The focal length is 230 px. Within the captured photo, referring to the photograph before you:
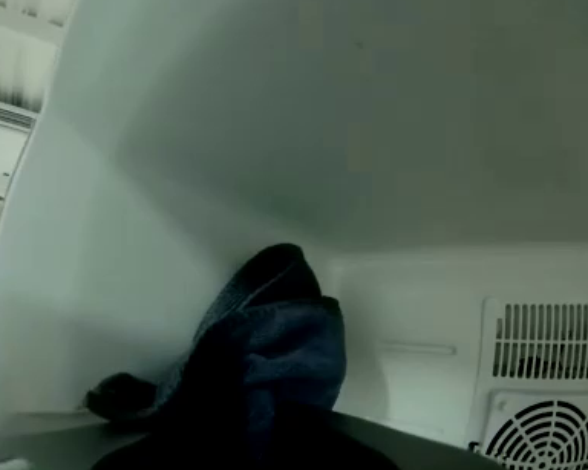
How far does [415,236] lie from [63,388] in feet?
0.620

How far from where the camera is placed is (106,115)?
5.8 centimetres

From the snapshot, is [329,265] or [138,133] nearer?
[138,133]

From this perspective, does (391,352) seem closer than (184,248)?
No

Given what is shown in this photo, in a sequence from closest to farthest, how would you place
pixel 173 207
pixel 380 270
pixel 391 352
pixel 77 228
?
pixel 77 228 < pixel 173 207 < pixel 391 352 < pixel 380 270

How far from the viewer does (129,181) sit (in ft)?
0.242

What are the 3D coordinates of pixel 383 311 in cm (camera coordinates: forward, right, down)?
(16.5, 6.9, 5.5)

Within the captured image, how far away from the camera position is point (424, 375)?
0.439 ft

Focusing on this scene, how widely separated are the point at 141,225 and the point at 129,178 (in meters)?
0.019

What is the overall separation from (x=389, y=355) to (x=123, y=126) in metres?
0.197

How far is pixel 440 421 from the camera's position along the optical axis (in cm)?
11.5

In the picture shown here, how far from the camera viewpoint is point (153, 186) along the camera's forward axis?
81 millimetres

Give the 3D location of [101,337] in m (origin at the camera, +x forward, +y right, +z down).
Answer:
(0.056, -0.064, 0.032)

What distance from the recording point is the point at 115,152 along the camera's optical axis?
69mm

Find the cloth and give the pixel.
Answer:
(273, 339)

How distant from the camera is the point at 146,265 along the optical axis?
0.075 meters

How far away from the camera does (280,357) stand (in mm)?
99

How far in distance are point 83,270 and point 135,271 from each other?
18 mm
